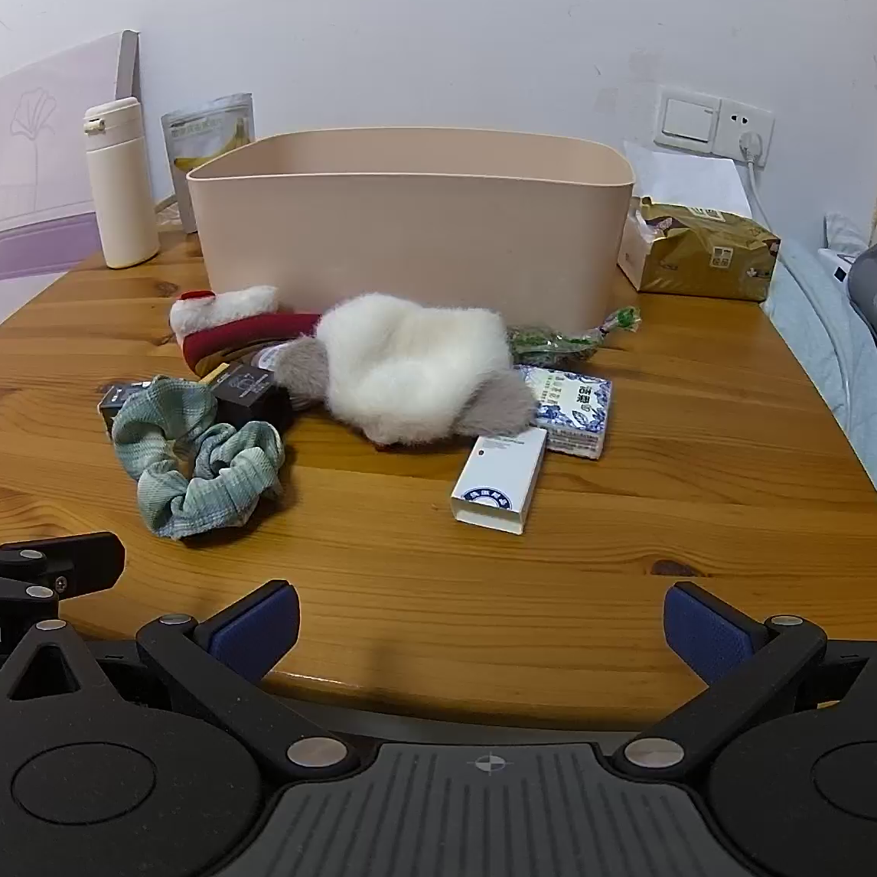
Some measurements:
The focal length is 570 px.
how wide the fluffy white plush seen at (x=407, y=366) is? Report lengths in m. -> 0.088
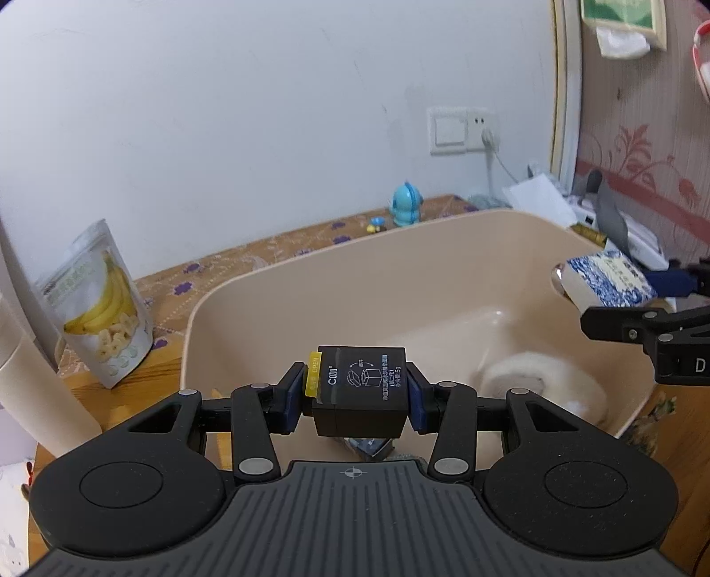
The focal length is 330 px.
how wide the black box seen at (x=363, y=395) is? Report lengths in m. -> 0.033
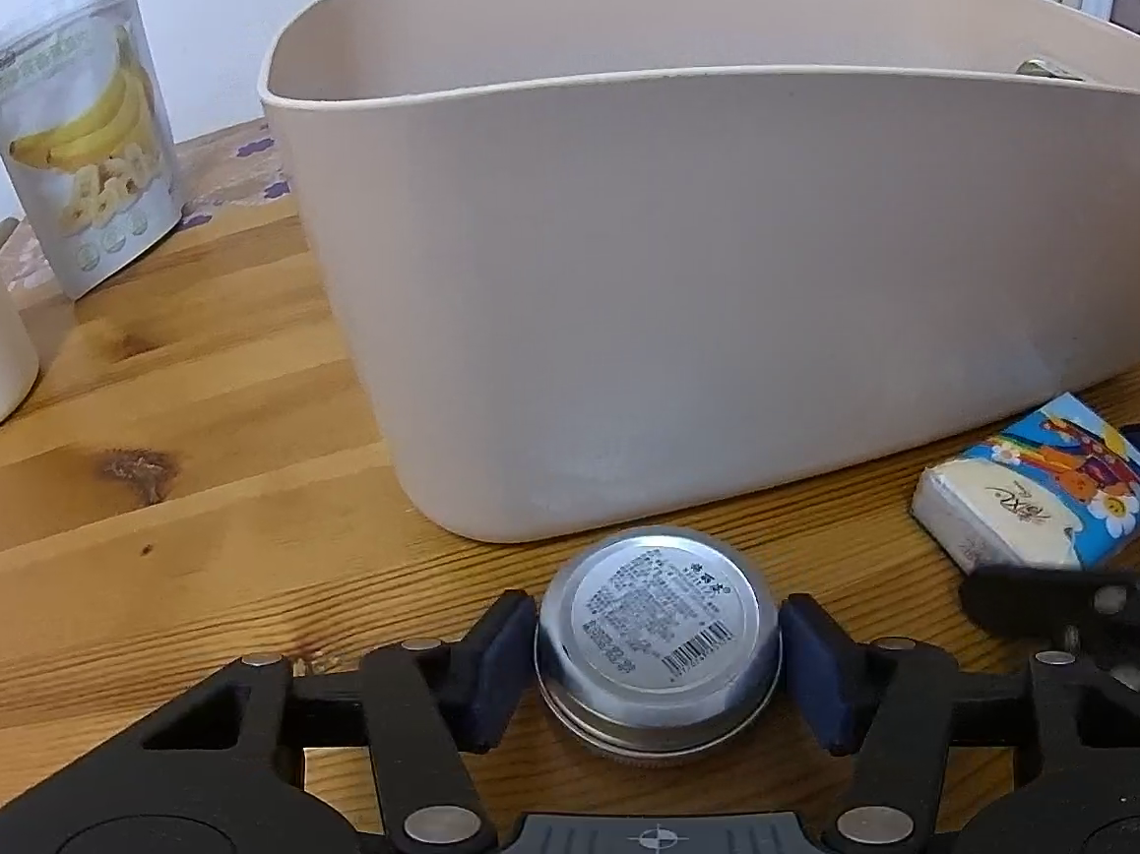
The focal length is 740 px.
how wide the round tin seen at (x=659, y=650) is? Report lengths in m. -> 0.046
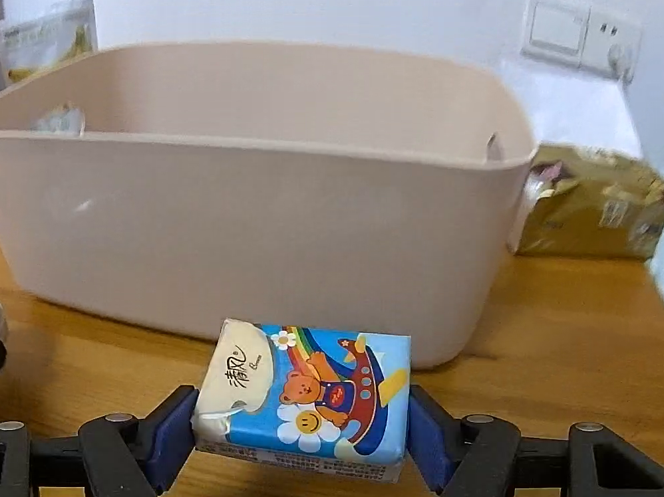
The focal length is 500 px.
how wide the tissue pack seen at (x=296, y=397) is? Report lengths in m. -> 0.053
